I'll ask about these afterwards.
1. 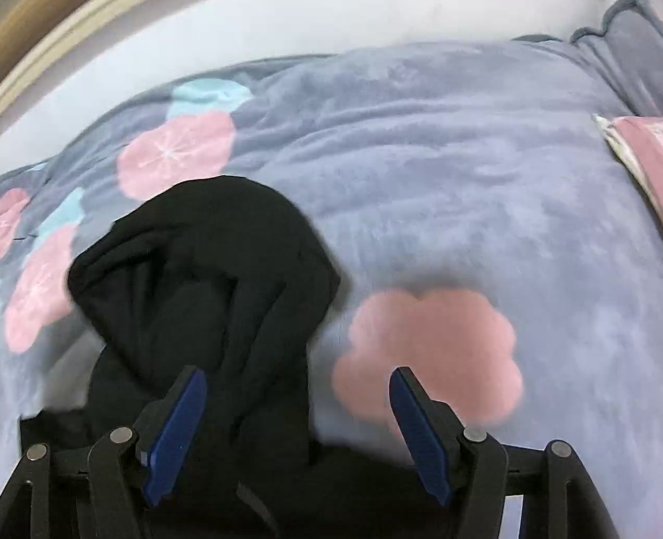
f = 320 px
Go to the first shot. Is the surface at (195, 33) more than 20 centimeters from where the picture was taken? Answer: Yes
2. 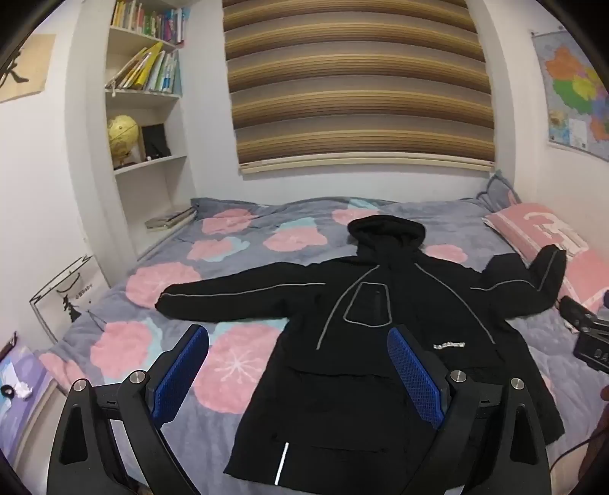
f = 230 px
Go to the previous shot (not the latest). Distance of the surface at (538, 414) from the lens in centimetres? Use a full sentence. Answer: The camera sees the surface at (538, 414) at a depth of 18.9 centimeters.
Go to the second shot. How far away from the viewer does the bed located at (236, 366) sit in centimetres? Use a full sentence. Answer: The bed located at (236, 366) is at a depth of 41.1 centimeters.
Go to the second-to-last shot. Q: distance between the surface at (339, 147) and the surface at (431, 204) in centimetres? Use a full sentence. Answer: The straight-line distance between the surface at (339, 147) and the surface at (431, 204) is 11.7 centimeters.
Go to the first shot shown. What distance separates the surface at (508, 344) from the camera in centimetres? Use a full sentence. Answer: The depth at the surface at (508, 344) is 21.9 centimeters.
